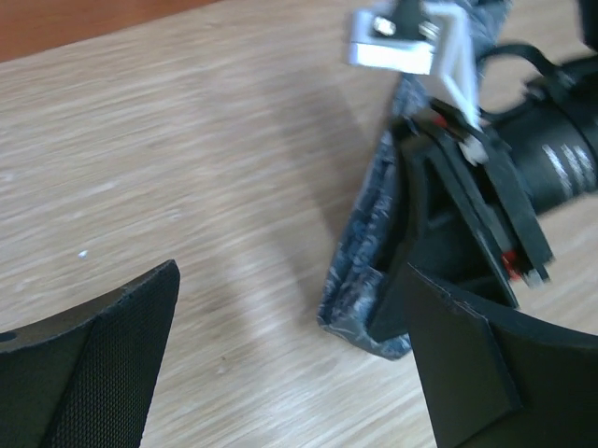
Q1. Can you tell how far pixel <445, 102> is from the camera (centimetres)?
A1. 16.5 cm

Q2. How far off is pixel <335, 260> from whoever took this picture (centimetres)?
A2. 25.6 cm

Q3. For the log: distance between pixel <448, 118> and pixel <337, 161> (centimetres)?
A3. 13.0 cm

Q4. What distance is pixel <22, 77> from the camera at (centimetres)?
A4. 25.7 cm

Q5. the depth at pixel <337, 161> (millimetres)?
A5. 289 mm

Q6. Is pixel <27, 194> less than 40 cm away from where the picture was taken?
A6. yes

